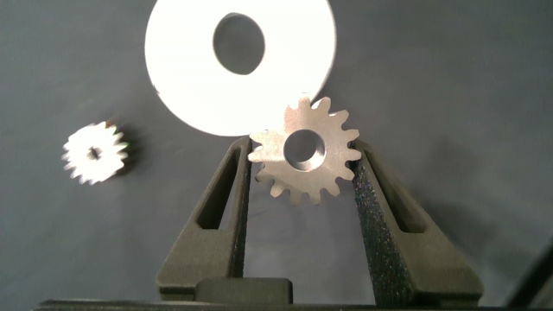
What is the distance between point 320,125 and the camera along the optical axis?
4.08 inches

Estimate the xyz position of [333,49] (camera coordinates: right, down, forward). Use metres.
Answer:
(0.044, -0.081, 0.215)

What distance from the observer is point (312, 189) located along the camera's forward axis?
0.349ft

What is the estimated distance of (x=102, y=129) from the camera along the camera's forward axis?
209 millimetres

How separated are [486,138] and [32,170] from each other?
0.370 meters

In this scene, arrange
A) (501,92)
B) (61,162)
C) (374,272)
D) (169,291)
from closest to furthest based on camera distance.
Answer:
(169,291)
(374,272)
(501,92)
(61,162)

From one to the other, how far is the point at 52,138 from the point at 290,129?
0.233 metres

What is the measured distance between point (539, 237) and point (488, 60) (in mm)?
143

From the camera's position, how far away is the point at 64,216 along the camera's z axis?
23.5 centimetres

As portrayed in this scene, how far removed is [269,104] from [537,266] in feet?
0.801

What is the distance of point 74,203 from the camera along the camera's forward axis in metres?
0.234

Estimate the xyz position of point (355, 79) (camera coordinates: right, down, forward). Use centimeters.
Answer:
(6.1, -5.9, 21.7)

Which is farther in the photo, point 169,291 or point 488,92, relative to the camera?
point 488,92

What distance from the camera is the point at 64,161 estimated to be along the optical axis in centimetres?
23.3

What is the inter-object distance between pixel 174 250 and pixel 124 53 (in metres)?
0.213

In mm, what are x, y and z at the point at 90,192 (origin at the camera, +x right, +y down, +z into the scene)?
(-156, 31, 233)

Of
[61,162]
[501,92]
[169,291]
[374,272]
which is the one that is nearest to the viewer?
[169,291]

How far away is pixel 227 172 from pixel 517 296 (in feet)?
0.855

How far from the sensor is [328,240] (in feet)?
0.735

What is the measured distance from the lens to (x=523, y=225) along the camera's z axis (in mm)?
217

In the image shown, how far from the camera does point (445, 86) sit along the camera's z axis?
214 millimetres

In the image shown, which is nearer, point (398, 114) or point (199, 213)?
point (199, 213)

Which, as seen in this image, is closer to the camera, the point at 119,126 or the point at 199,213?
the point at 199,213
